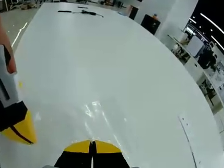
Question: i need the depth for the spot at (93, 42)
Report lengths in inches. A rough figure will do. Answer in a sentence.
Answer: The camera sees the spot at (93, 42) at a depth of 20 in.

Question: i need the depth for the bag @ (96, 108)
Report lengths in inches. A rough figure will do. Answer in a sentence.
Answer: The camera sees the bag @ (96, 108) at a depth of 11 in.

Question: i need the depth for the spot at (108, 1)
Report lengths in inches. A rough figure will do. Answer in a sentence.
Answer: The camera sees the spot at (108, 1) at a depth of 183 in.

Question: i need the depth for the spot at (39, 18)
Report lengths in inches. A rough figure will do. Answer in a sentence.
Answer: The camera sees the spot at (39, 18) at a depth of 21 in.

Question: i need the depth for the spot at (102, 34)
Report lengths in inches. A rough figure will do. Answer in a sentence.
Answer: The camera sees the spot at (102, 34) at a depth of 24 in.

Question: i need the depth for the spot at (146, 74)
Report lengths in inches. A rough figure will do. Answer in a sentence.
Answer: The camera sees the spot at (146, 74) at a depth of 19 in.

